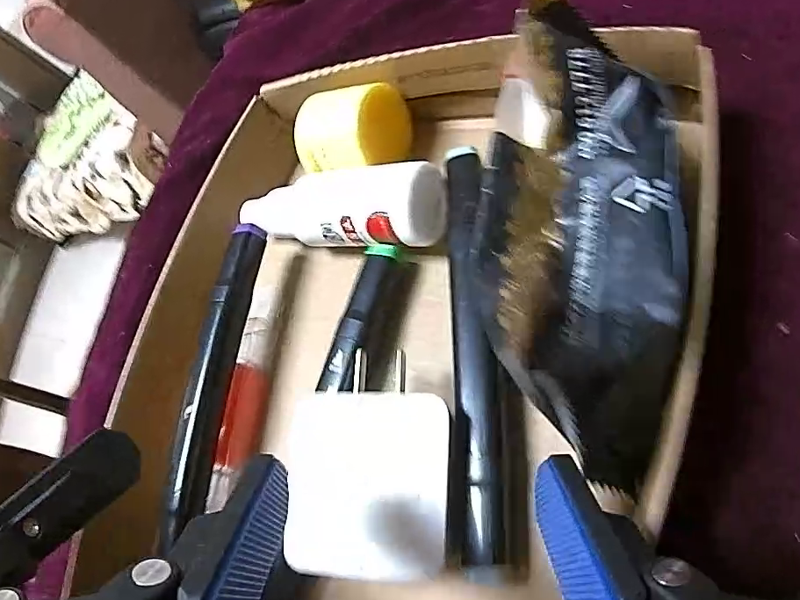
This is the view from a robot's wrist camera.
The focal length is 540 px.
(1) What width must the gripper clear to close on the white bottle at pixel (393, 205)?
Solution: approx. 2.8 cm
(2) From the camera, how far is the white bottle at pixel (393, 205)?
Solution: approx. 17.3 cm
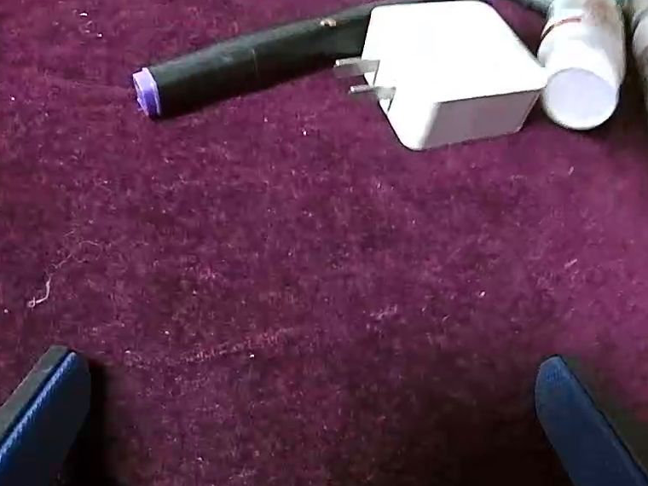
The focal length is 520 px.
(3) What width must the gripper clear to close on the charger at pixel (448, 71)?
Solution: approx. 5.8 cm
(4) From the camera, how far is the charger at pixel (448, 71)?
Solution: approx. 14.8 cm
